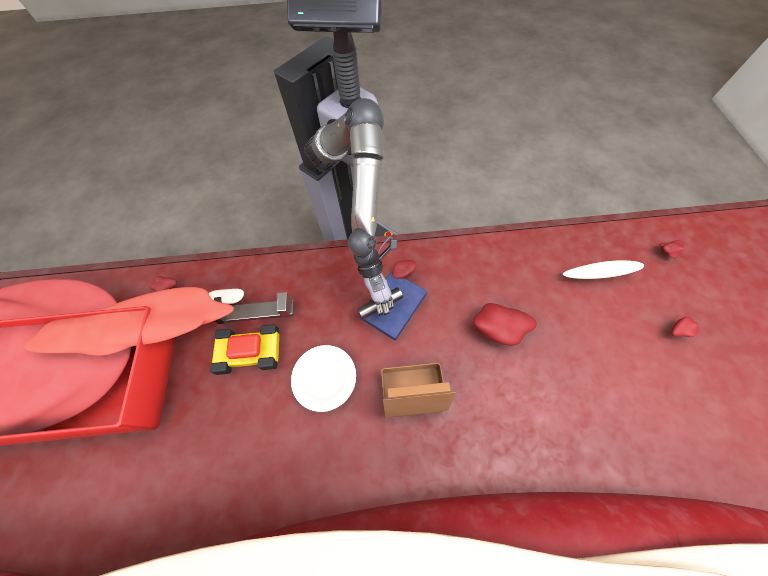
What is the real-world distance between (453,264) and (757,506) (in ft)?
3.02

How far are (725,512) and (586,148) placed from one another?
2484 millimetres

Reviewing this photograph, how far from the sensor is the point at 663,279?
1.02 metres

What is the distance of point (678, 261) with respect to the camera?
1.04 meters

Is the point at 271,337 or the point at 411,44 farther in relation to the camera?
the point at 411,44

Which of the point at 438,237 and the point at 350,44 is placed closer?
the point at 350,44

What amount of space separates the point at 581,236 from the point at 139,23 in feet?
15.41

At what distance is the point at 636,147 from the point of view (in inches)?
95.87

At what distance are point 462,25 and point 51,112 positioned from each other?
149.52 inches

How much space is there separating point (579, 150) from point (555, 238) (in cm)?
182.6

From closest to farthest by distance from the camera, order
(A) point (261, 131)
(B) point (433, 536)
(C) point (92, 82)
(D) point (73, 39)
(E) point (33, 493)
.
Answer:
(B) point (433, 536)
(E) point (33, 493)
(A) point (261, 131)
(C) point (92, 82)
(D) point (73, 39)

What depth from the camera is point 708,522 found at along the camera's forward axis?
61.5cm

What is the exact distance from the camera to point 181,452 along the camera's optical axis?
84.1cm

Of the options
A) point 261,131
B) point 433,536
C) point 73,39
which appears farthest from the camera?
point 73,39

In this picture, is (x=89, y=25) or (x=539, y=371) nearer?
(x=539, y=371)

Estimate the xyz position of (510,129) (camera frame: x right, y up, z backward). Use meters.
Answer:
(0.990, 1.241, -2.554)

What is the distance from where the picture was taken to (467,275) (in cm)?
104.1

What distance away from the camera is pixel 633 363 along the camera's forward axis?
0.91 metres

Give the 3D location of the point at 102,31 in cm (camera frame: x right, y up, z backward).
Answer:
(-287.6, 262.1, -333.3)

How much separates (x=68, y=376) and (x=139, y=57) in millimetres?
3658

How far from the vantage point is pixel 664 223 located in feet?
3.63

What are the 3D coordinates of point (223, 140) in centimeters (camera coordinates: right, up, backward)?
(-127.2, 116.9, -258.6)

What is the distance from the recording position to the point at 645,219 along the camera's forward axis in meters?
1.12
